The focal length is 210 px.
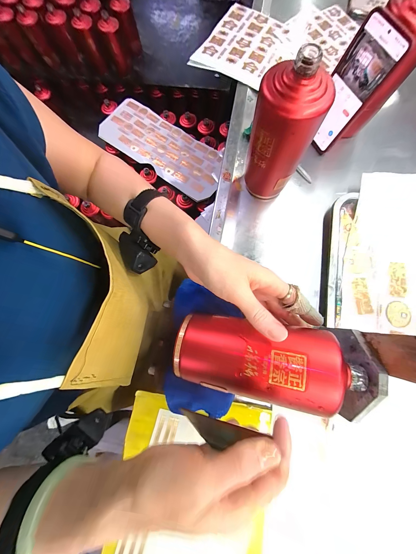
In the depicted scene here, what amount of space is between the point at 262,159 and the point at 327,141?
0.196m

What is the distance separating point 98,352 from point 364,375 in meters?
0.262

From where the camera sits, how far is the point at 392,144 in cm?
42.0

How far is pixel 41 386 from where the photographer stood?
162 mm

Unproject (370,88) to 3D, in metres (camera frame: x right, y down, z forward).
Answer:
(0.244, -0.284, 0.302)

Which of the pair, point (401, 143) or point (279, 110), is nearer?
point (279, 110)

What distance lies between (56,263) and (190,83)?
1.110m

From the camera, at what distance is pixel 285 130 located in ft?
0.793

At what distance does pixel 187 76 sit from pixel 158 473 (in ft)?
4.206

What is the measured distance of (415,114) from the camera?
0.433m

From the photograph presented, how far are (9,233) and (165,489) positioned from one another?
208 mm

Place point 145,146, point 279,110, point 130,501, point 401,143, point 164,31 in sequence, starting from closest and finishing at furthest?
1. point 130,501
2. point 279,110
3. point 401,143
4. point 145,146
5. point 164,31

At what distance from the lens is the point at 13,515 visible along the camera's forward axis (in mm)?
192

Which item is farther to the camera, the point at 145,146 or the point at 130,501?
the point at 145,146

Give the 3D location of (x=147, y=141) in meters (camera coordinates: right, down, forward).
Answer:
(-0.256, -0.580, 0.898)

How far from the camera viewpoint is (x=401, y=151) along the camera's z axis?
0.417 m

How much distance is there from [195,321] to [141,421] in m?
0.174

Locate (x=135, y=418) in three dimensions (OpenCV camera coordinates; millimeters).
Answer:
(-100, 196, 304)

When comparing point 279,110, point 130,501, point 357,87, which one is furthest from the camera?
point 357,87

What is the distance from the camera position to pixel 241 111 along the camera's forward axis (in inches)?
16.19

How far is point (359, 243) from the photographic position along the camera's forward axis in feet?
1.180

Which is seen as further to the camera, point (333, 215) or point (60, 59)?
point (60, 59)

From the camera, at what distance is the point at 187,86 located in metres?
0.926
